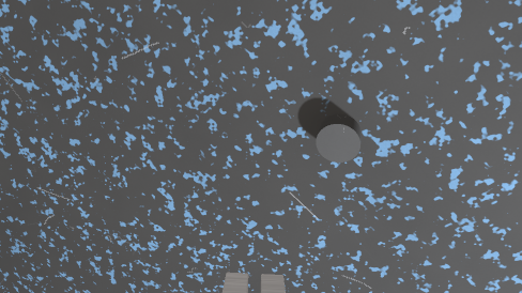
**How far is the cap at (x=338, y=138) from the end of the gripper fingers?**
Estimated at 0.107 m.

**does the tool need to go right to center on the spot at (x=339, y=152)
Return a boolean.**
True

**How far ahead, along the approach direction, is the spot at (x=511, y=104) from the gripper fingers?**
Around 0.094 m forward.

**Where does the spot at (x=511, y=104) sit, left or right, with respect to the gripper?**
Right, as far as I can tell.

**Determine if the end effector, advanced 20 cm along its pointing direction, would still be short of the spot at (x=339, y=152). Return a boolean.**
False

